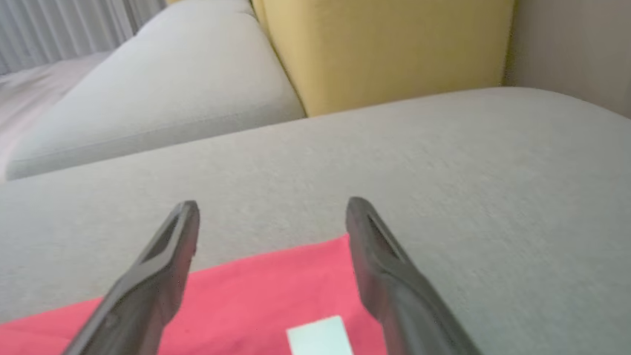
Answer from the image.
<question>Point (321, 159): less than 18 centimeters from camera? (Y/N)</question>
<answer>N</answer>
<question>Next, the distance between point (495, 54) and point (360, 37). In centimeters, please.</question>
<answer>21.8</answer>
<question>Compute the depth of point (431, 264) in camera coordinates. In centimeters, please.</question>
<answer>23.6</answer>
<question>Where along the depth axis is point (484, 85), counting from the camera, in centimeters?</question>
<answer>61.4</answer>
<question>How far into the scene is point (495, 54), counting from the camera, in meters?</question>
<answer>0.593</answer>
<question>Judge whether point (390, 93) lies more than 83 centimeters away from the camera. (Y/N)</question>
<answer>N</answer>
